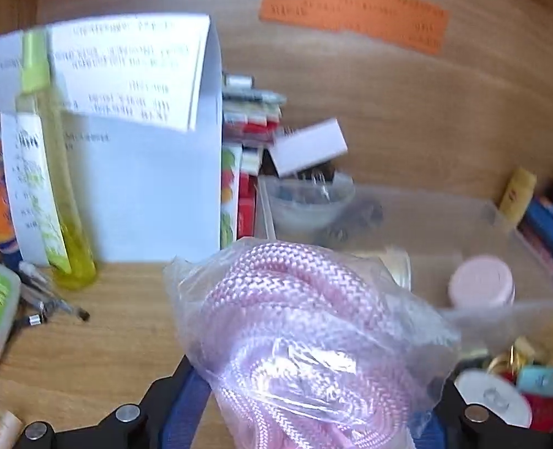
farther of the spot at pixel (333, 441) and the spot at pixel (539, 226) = the spot at pixel (539, 226)
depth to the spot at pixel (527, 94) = 35 cm
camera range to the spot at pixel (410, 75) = 35 cm
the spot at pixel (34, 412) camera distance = 16 cm
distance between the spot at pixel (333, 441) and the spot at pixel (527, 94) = 49 cm
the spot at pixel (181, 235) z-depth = 29 cm
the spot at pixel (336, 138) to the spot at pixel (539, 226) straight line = 32 cm
